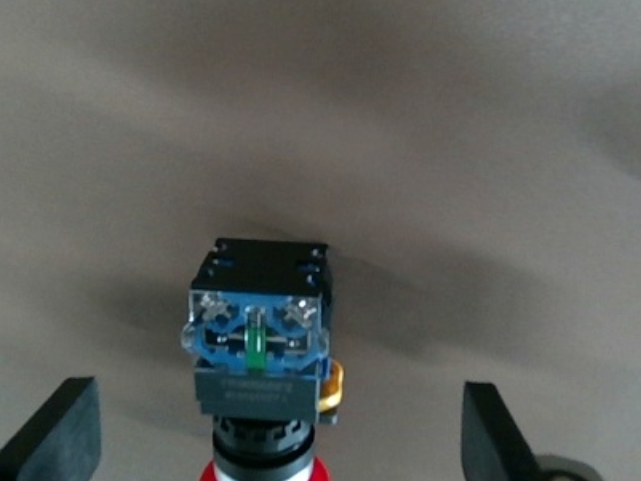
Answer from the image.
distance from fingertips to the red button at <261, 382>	0.012 meters.
